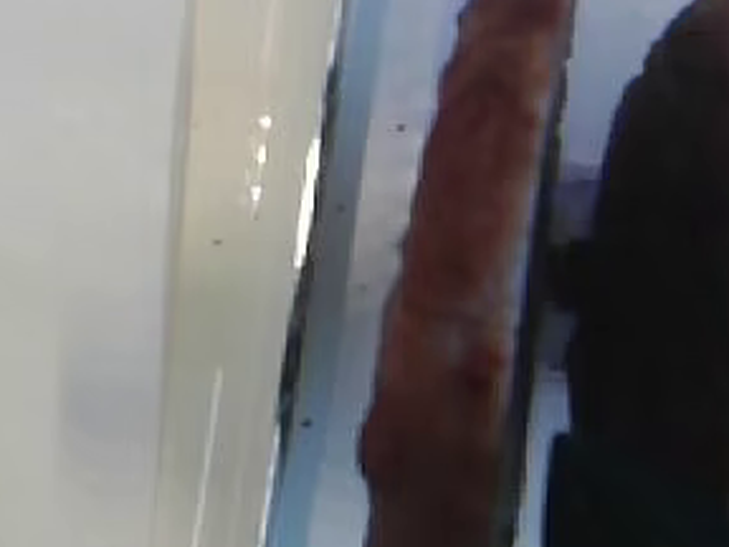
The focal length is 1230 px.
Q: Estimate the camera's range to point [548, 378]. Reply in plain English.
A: 9 in from the camera.
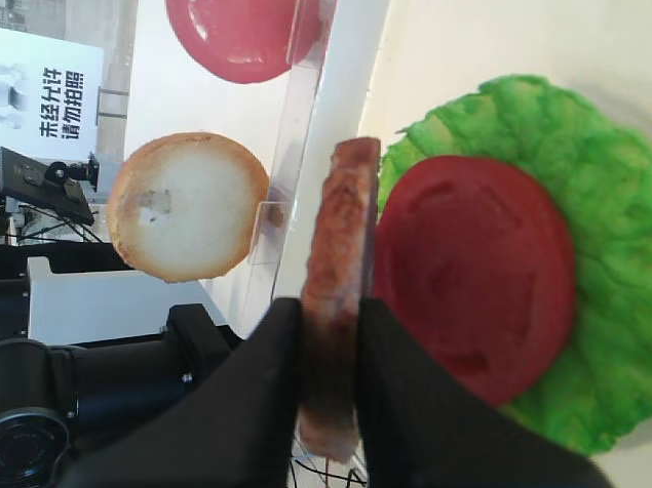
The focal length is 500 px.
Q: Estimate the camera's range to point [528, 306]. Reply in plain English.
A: 6 in from the camera.
